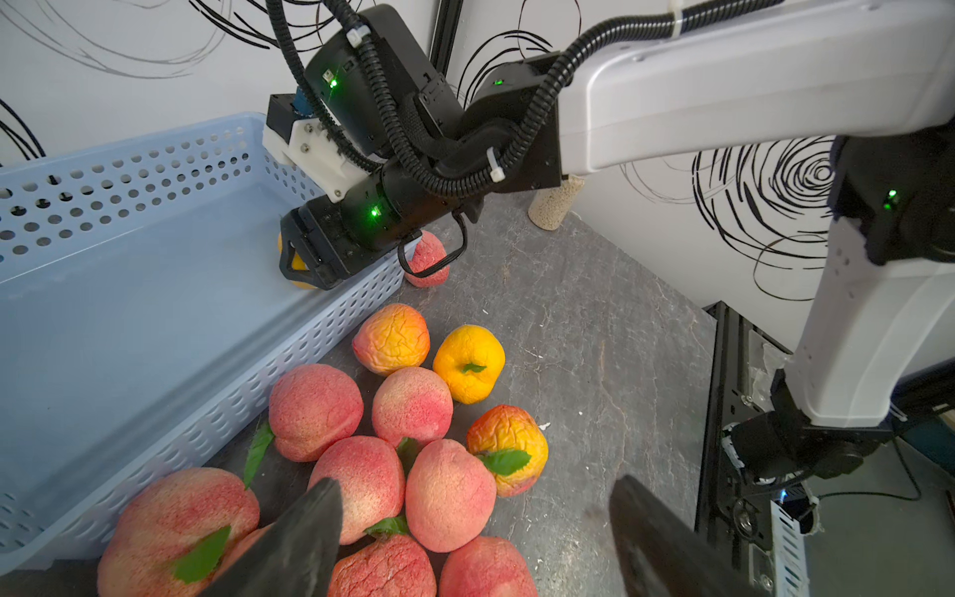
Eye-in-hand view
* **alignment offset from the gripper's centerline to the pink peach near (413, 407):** Left by 4.9 cm / down by 10.4 cm.
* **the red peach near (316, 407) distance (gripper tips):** 19.4 cm.
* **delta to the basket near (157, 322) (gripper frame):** Left by 28.7 cm / down by 6.4 cm / forward by 20.0 cm.
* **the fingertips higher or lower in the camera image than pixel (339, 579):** Higher.
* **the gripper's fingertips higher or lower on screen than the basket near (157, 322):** Lower.
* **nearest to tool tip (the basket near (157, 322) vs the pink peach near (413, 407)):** The pink peach.
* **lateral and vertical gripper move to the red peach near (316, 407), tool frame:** Left by 11.7 cm / down by 9.0 cm.
